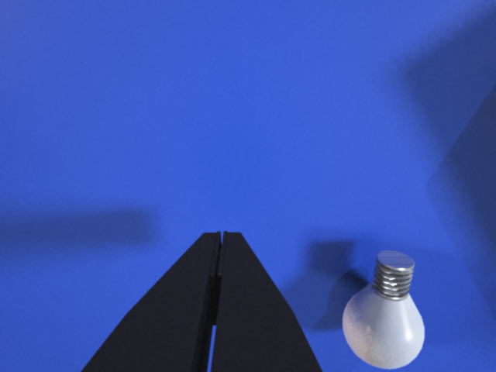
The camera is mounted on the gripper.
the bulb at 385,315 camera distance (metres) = 0.131
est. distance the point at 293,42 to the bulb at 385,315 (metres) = 0.105
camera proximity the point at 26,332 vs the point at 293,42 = point at 293,42
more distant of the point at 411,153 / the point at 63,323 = point at 63,323
